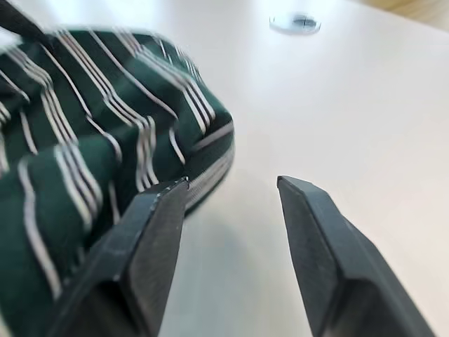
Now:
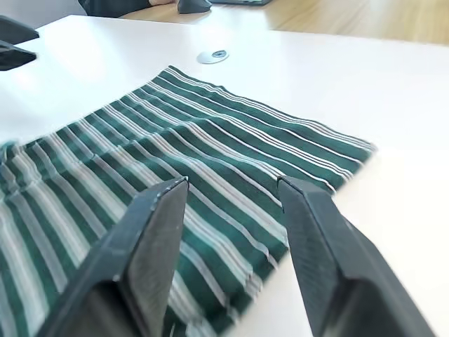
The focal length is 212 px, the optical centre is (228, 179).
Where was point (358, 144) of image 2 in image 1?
out of view
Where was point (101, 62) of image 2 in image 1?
out of view
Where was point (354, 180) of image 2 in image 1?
out of view
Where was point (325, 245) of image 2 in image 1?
on the gripper
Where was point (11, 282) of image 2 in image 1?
out of view
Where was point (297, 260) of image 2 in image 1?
on the gripper
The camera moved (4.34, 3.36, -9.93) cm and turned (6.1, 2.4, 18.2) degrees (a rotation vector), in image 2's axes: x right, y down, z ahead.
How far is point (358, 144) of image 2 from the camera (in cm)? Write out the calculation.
In image 1: out of view, so can't triangulate
Depth ≈ 20.0 cm
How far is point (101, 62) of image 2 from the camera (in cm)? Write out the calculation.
In image 1: out of view, so can't triangulate
Depth ≈ 44.1 cm
